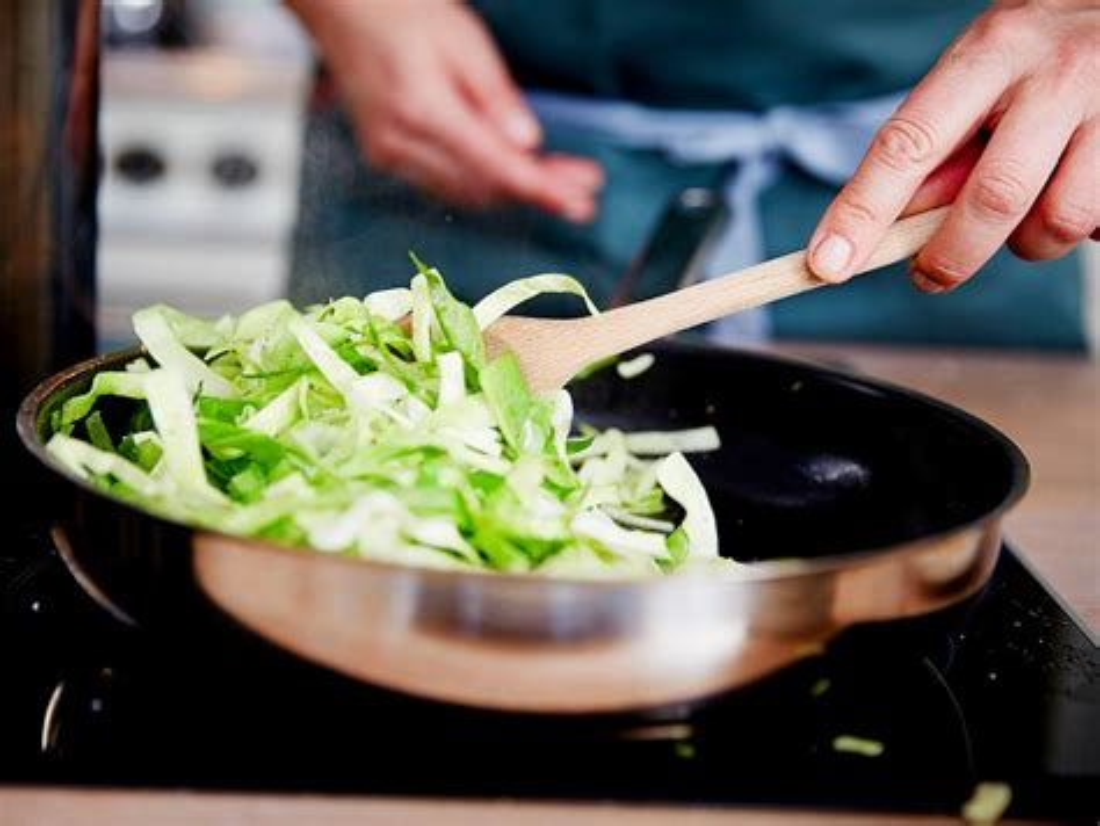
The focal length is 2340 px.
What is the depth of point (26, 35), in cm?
79.0
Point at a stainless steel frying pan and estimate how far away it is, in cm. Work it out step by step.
Pixel: (611, 646)
Endpoints: (89, 590), (1022, 493)
Apparent size = sqrt((1022 - 89)^2 + (590 - 493)^2) = 938 px
True size: about 24.0 cm
Depth = focal length * true size / apparent size = 2340 * 24.0 / 938 = 59.9 cm
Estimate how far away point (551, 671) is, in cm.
58.2
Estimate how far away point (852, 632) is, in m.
0.608
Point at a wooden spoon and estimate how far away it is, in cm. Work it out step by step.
Pixel: (676, 309)
Endpoints: (490, 351), (941, 221)
Apparent size = sqrt((941 - 490)^2 + (351 - 221)^2) = 469 px
True size: about 15.2 cm
Depth = focal length * true size / apparent size = 2340 * 15.2 / 469 = 75.8 cm
